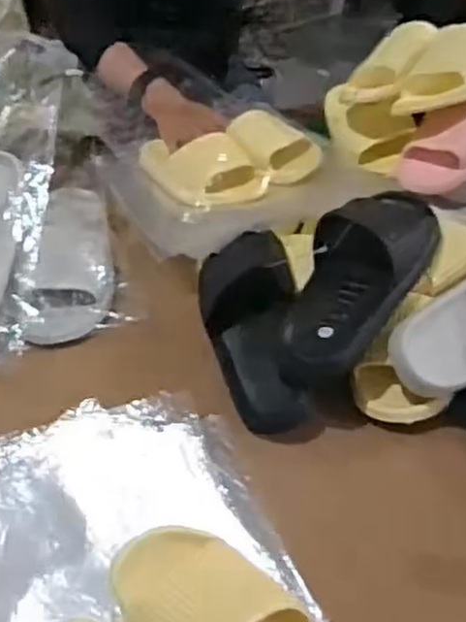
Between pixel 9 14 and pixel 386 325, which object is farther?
pixel 9 14

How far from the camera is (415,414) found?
2.458 ft

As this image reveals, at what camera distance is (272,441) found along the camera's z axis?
76.9 cm

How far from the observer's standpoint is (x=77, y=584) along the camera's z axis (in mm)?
562

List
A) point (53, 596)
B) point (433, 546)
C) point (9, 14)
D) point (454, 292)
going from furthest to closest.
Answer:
point (9, 14) → point (454, 292) → point (433, 546) → point (53, 596)

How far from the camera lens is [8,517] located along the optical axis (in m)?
0.590

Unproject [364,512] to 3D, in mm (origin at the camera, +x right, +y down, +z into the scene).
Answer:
(137, 211, 740)

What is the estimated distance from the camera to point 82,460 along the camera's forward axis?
0.636 meters

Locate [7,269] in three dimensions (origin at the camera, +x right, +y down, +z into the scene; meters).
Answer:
(-0.262, -0.047, 0.825)

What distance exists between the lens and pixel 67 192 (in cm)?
98.0

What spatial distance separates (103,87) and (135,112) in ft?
0.274

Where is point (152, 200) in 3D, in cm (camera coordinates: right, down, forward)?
(-11.1, -14.6, 99.3)

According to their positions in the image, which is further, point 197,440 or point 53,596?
point 197,440

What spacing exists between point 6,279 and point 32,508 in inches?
12.58

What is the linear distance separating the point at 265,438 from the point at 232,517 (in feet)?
0.510

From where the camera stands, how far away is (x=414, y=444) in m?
0.742

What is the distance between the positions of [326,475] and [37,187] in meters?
0.450

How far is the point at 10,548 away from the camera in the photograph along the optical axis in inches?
22.51

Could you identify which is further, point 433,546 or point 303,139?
point 303,139

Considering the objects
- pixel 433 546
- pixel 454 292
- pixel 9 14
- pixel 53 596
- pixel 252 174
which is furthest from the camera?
pixel 9 14

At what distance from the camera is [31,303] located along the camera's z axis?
808 millimetres

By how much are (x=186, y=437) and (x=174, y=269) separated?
26.5 cm

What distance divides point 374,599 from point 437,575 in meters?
0.066
